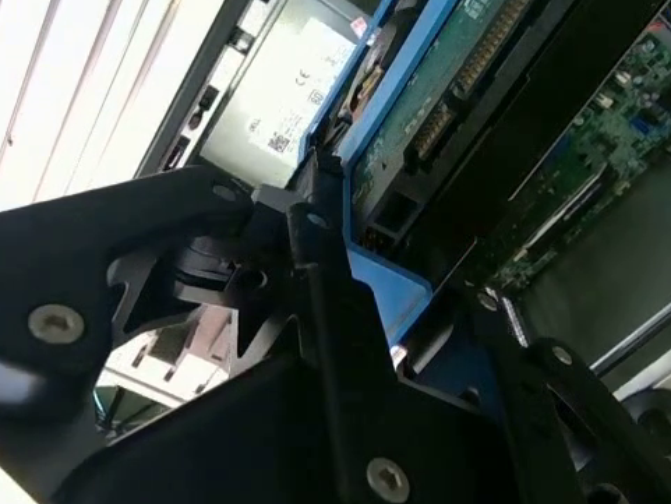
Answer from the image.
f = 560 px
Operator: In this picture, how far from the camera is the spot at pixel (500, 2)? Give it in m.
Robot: 0.112 m
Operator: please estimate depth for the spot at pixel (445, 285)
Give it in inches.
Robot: 5.2 in
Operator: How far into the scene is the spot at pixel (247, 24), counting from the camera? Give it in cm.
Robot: 27.4 cm
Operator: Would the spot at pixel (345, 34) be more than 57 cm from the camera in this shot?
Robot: no
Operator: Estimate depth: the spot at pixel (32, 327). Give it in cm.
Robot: 6.6 cm
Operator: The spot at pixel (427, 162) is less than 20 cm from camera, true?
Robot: yes
